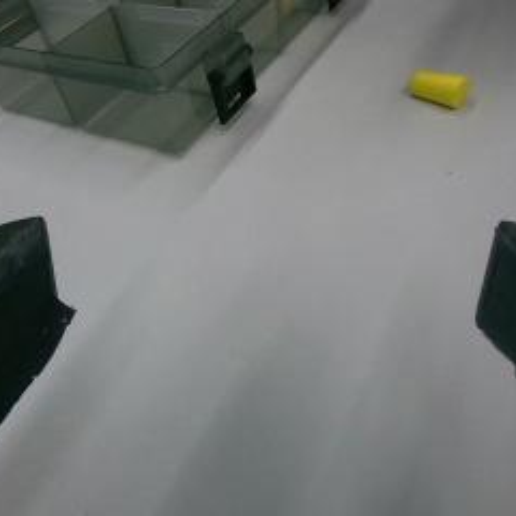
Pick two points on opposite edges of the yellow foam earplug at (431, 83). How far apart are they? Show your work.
Physical size ≈ 2.4 cm
Edges: (411, 77), (467, 94)
Apparent size = sqrt((467 - 411)^2 + (94 - 77)^2) = 59 px
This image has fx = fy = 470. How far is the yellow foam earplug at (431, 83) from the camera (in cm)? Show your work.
Distance = focal length * physical size / apparent size = 470 * 2.4 / 59 = 19.1 cm
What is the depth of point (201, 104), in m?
0.199
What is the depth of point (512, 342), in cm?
8.2
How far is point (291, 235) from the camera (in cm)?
16.6
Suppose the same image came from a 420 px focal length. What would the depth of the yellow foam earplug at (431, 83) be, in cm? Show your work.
Distance = focal length * physical size / apparent size = 420 * 2.4 / 59 = 17.1 cm
